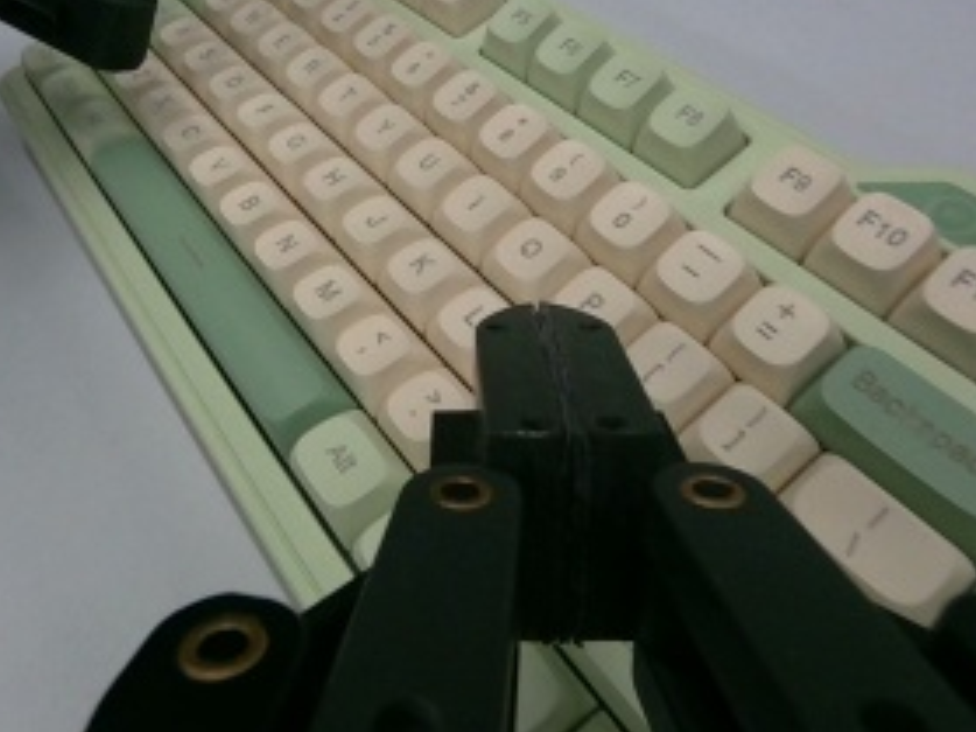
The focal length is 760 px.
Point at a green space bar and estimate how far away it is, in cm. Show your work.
Pixel: (278, 376)
Edges: (183, 307), (247, 264)
Size in pixels = √((247 - 183)² + (307 - 264)²) = 77 px
True size ≈ 1.7 cm
Depth = focal length × true size / size in pixels = 760 × 1.7 / 77 = 16.8 cm
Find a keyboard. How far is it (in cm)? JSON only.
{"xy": [393, 152], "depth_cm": 18.6}
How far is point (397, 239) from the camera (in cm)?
16.9
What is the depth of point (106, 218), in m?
0.20
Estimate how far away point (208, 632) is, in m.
0.06
